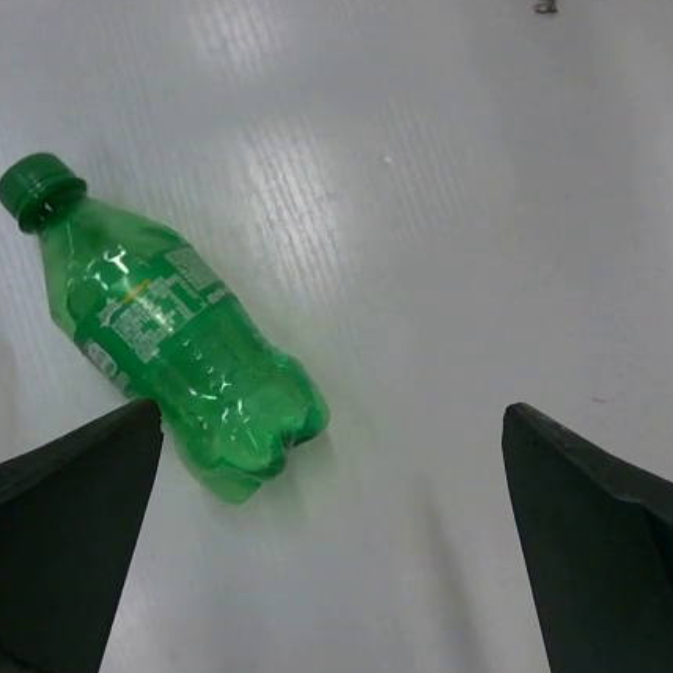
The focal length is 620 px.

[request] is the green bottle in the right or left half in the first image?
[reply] left
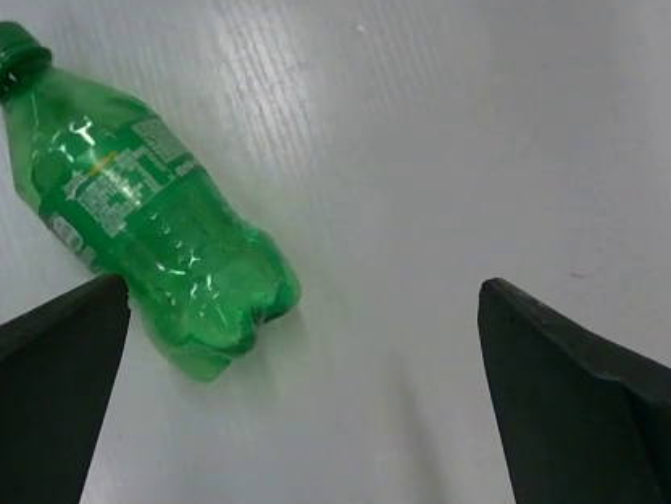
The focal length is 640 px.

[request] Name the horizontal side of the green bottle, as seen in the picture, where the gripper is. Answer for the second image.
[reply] right
